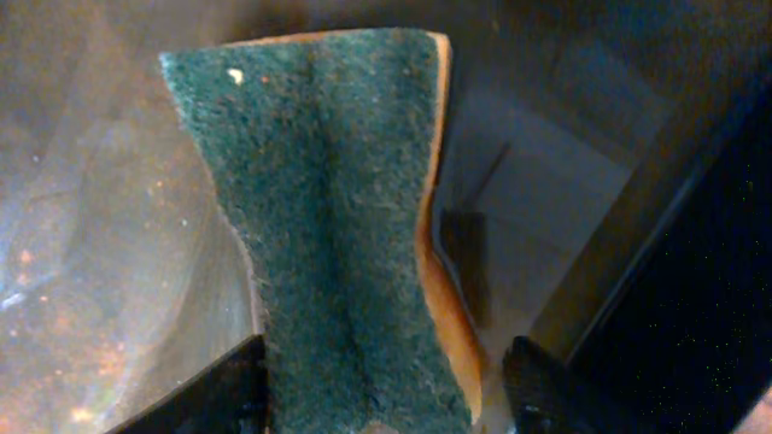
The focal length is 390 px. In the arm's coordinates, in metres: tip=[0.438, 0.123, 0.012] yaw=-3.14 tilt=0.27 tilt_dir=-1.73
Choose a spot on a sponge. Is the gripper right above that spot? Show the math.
Sponge: at (311, 107)
Spot straight below the gripper: (384, 356)
Gap right in the picture ≈ -0.015 m
Gap up in the picture ≈ 0.057 m
Picture right, in the arm's axes = (cos(yaw), sin(yaw)) = (cos(-3.14), sin(-3.14)) = (-1.000, -0.002)
Picture up, in the arm's axes = (-sin(yaw), cos(yaw)) = (0.002, -1.000)
Move = gap right × picture right + gap up × picture up = -0.015 × (-1.000, -0.002) + 0.057 × (0.002, -1.000) = (0.015, -0.057) m
New position = tip + move = (0.438, 0.123) + (0.015, -0.057) = (0.453, 0.066) m
Length of the move = √(0.015² + (-0.057)²) = 0.059 m
Lined up (within 0.02 m)? 0.059 ≥ 0.02, so no
